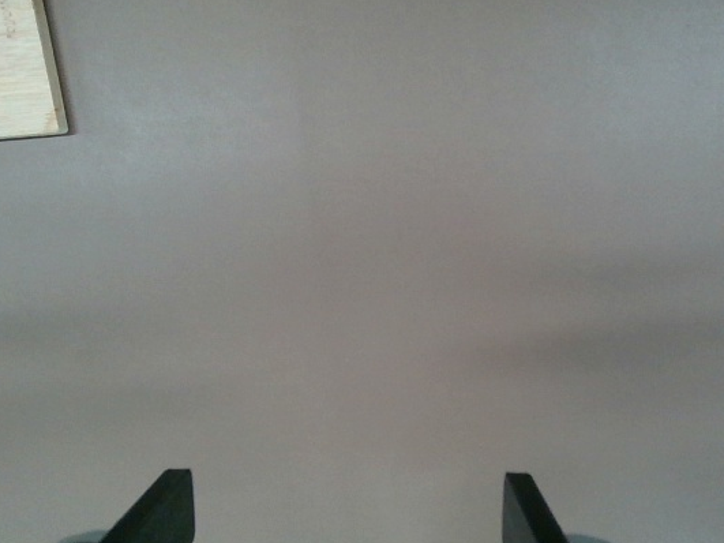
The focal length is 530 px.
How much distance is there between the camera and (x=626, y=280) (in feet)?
1.799

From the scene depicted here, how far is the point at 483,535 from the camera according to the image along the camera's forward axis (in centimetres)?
61.7

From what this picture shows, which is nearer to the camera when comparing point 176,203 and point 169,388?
point 176,203

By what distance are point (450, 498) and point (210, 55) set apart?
1.802 ft

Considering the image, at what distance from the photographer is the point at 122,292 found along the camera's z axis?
0.584 meters

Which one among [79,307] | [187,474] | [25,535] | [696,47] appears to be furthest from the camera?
[25,535]

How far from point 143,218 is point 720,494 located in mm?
728

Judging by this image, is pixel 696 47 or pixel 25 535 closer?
pixel 696 47

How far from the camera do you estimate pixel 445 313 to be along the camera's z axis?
1.860 feet

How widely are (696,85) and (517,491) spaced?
53.3 centimetres

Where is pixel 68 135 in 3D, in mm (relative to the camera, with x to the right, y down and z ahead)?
(-297, -138, 554)

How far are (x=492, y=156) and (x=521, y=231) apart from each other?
8.3 cm

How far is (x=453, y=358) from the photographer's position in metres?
0.577

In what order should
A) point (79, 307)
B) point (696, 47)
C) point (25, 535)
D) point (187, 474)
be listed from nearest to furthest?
point (187, 474), point (696, 47), point (79, 307), point (25, 535)

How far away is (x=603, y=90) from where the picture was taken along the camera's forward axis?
0.514m

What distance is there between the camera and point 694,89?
508mm

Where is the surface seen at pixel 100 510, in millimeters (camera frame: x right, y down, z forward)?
(-316, 290, 639)

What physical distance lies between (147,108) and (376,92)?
0.756 feet

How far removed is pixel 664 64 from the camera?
506mm

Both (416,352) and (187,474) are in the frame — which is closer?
(187,474)

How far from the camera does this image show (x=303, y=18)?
51.9 cm

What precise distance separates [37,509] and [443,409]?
506mm

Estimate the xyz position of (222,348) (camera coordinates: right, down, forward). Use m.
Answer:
(-0.153, 0.086, 0.590)
